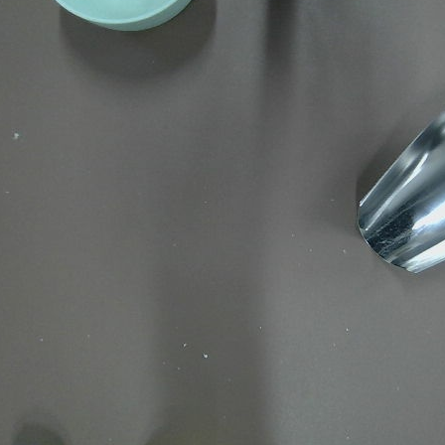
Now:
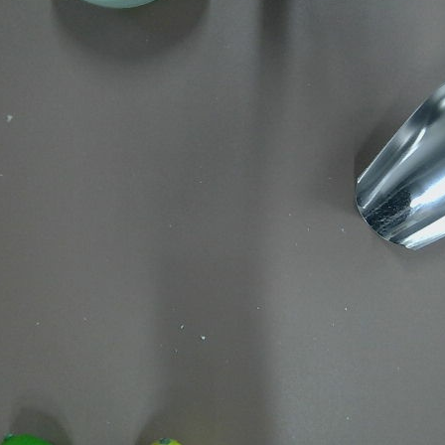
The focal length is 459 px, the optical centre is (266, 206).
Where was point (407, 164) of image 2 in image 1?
[409, 187]
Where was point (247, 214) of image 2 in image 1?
[251, 234]
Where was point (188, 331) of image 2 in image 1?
[190, 349]
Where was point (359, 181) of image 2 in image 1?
[361, 203]
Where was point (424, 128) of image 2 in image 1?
[426, 153]
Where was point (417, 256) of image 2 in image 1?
[418, 279]
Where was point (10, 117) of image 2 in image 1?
[16, 135]
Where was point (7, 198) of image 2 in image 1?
[12, 215]
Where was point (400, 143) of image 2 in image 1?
[403, 167]
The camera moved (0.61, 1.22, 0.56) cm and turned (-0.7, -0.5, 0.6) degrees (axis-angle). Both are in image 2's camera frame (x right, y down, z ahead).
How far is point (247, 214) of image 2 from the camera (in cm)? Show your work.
Same point in image 1: (251, 234)
Lens distortion: small
With the camera's turn undone = (251, 234) rotated by (0.7, 0.5, -0.6) degrees = (255, 229)
Parallax in y = 229 - 214 = 15 px
Pixels from centre = 229 - 206 = 23 px
Depth = (focal length * move down - pixels from centre * move ahead) / parallax = (459 * 1.22 - 23 * 0.56) / 15 = (559.98 - 12.88) / 15 = 547.1 / 15 = 36.5 cm
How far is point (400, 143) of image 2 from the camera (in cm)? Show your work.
Same point in image 1: (403, 167)
Lens distortion: small
With the camera's turn undone = (403, 167) rotated by (0.7, 0.5, -0.6) degrees = (407, 160)
Parallax in y = 160 - 143 = 17 px
Pixels from centre = 160 - 206 = -46 px
Depth = (focal length * move down - pixels from centre * move ahead) / parallax = (459 * 1.22 - (-46) * 0.56) / 17 = (559.98 - (-25.76)) / 17 = 585.74 / 17 = 34.5 cm
